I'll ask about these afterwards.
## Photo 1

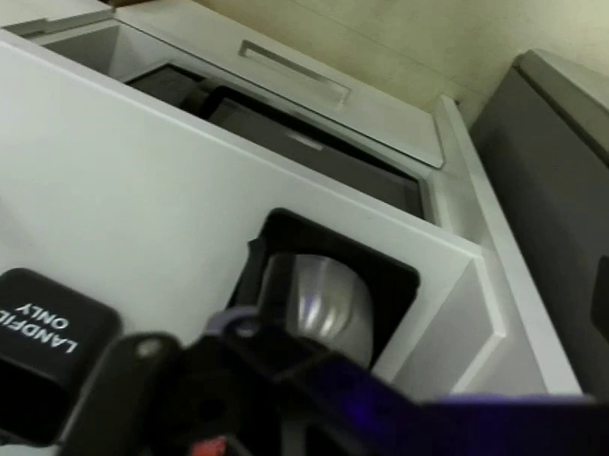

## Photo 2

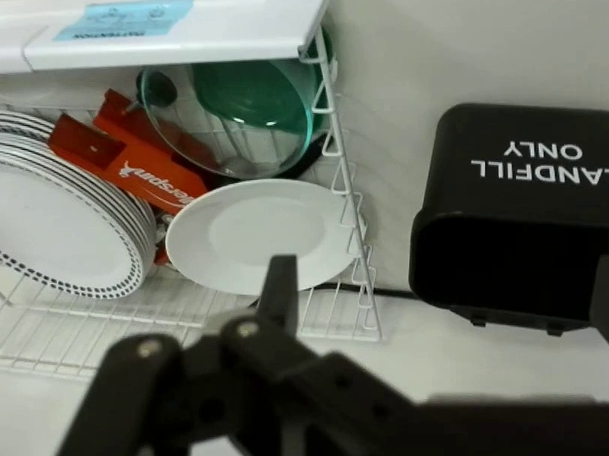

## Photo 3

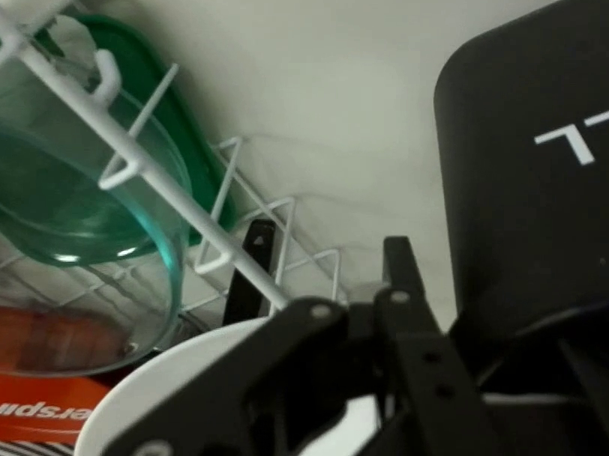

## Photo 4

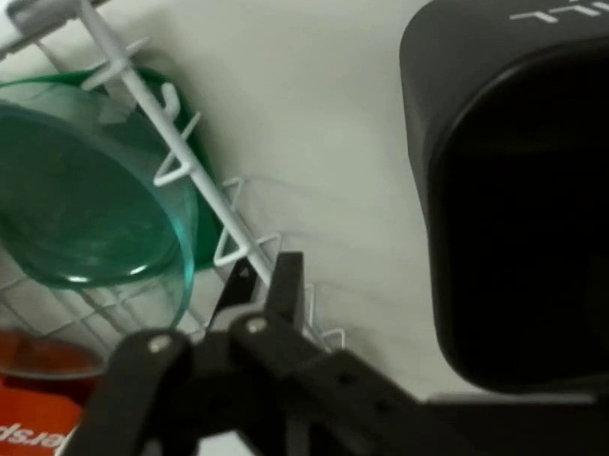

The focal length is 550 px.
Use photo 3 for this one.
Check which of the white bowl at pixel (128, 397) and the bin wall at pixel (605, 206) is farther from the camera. Farther: the white bowl
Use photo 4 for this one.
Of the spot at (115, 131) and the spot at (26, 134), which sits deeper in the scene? The farther one is the spot at (26, 134).
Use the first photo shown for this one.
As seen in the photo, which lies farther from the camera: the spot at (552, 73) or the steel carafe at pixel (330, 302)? The farther one is the spot at (552, 73).
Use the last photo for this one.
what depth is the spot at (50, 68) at About 0.293 m.
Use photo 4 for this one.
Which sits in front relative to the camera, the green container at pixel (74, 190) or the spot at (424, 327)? The green container at pixel (74, 190) is the nearer one.
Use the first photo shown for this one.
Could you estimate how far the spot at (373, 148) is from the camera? It's about 1.046 m away.
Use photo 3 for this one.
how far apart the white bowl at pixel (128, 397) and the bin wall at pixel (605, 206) Estimated: 0.269 m.
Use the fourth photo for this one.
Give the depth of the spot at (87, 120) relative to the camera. About 0.239 m.
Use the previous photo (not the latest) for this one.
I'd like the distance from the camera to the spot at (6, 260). Looks like 0.334 m.
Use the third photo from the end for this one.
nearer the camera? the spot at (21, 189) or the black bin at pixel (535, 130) Going with the black bin at pixel (535, 130).
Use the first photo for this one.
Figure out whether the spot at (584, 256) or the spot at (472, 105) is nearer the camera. Looks like the spot at (584, 256).
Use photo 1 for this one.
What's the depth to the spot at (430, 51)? Around 1.449 m.
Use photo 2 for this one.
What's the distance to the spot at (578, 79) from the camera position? Looks like 0.462 m.
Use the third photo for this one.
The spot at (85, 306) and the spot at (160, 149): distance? Estimated: 0.174 m.
